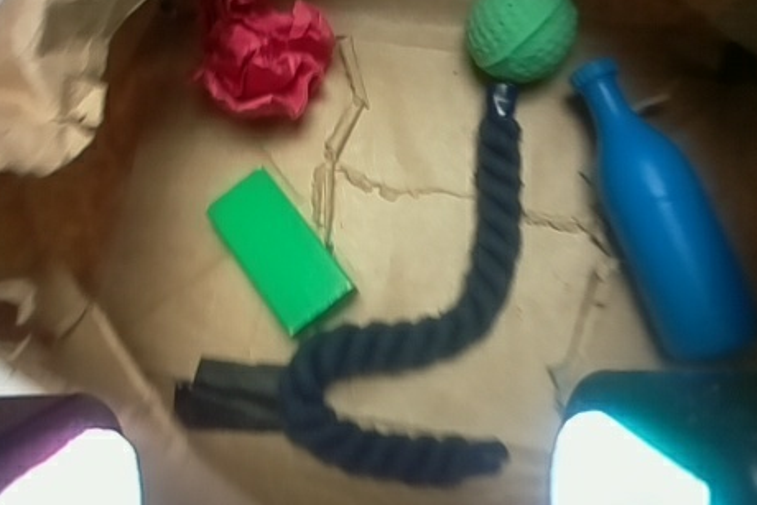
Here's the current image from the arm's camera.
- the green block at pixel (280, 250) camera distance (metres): 0.20
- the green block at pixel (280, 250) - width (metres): 0.03
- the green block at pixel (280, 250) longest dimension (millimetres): 60
